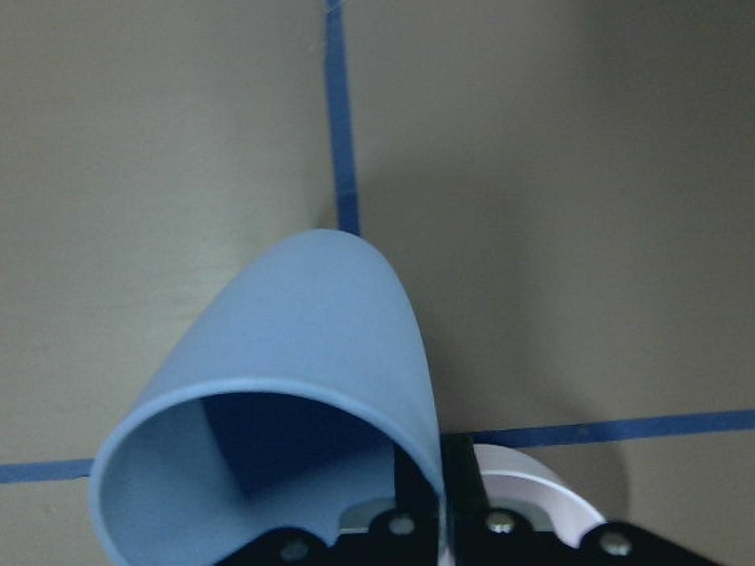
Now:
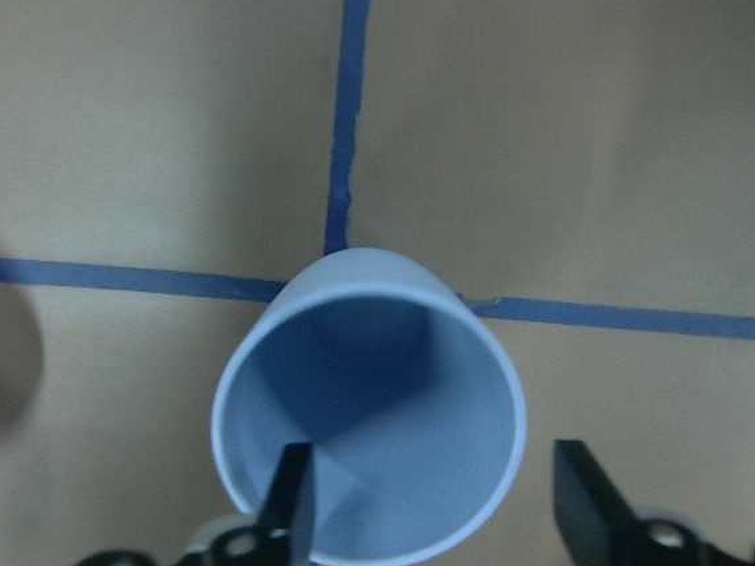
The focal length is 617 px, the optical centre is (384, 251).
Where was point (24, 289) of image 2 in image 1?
[617, 445]
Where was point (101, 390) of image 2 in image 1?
[680, 519]
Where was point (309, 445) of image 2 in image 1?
on the gripper
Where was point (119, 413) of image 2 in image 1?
[695, 536]
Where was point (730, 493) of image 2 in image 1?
out of view
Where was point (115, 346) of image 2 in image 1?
[692, 481]
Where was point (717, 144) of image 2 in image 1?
out of view
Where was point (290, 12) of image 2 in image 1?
out of view
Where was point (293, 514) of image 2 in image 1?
on the gripper
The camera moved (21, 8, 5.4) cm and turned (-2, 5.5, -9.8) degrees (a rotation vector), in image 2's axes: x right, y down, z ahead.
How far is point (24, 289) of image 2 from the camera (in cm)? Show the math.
Same point in image 1: (617, 445)
Lens distortion: small
Corrected for the turn = (617, 445) rotated by (2, -5.5, 9.8) degrees = (517, 447)
Shift in x = 517 - 24 = 493 px
Pixels from centre = 517 - 384 = 133 px
Depth = (focal length * move right - pixels from centre * move ahead) / shift = (617 * 21 - 133 * 5.4) / 493 = (12957 - 718.2) / 493 = 12238.8 / 493 = 24.8 cm
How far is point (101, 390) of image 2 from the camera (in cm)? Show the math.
Same point in image 1: (680, 519)
Lens distortion: small
Corrected for the turn = (680, 519) rotated by (2, -5.5, 9.8) degrees = (562, 524)
Shift in x = 562 - 101 = 461 px
Pixels from centre = 562 - 384 = 178 px
Depth = (focal length * move right - pixels from centre * move ahead) / shift = (617 * 21 - 178 * 5.4) / 461 = (12957 - 961.2) / 461 = 11995.8 / 461 = 26.0 cm
